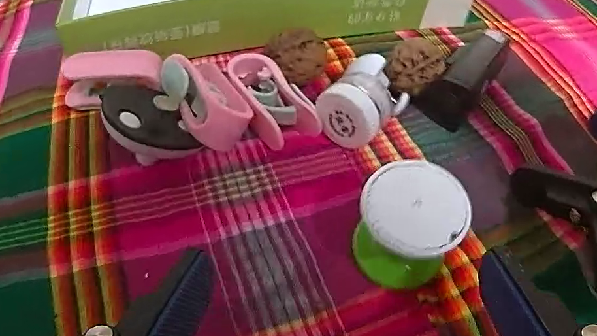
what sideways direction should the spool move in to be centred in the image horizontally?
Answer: Left.
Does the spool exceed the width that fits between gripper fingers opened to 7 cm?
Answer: No.
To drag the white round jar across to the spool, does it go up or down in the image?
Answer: Down.
